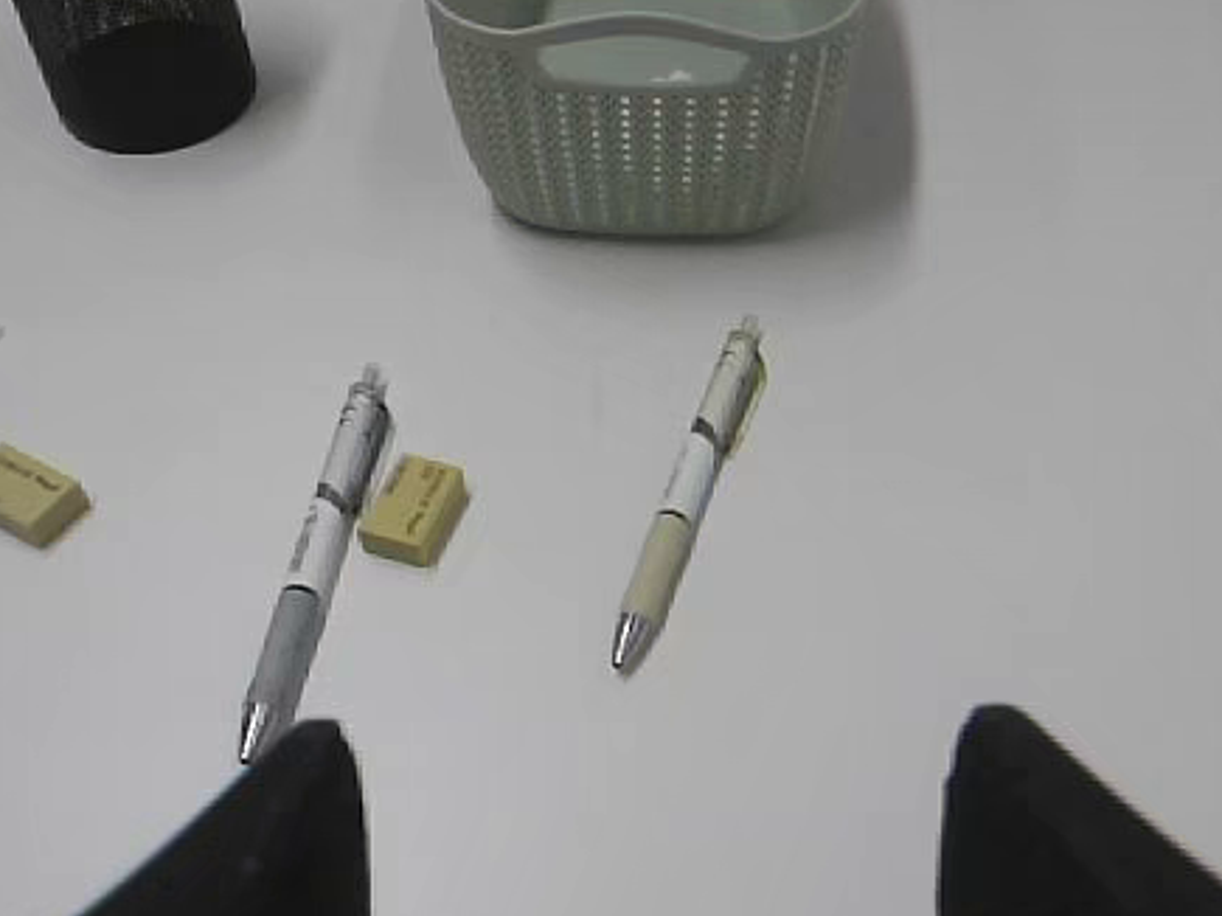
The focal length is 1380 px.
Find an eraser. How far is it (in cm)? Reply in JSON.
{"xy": [9, 490], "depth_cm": 41.5}
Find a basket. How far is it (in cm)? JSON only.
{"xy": [647, 66], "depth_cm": 46.4}
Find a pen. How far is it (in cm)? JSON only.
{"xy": [740, 375], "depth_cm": 44.9}
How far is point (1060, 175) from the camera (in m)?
0.522
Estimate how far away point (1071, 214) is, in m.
0.509
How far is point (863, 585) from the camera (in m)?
0.409
